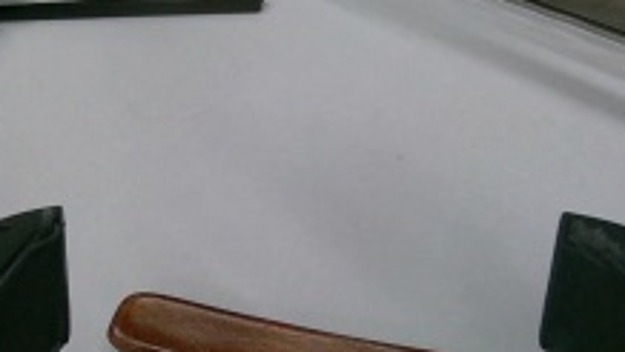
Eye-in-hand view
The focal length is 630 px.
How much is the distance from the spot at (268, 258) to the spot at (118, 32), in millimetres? 119 millimeters
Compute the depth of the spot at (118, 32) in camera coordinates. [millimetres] 230 millimeters
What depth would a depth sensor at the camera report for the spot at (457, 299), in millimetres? 149 millimeters
